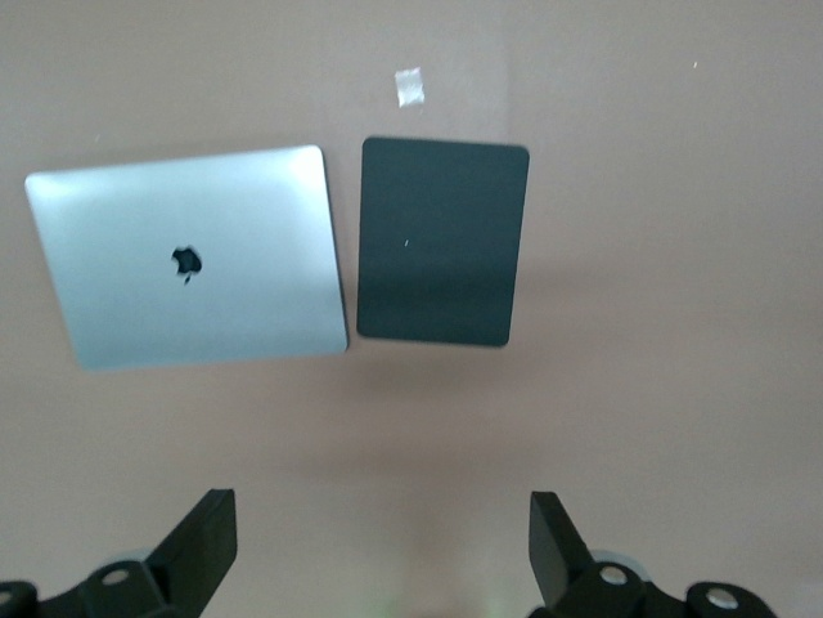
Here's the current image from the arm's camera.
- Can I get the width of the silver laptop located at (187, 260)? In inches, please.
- 8.3 in
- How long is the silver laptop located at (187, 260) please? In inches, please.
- Approximately 11.9 in.
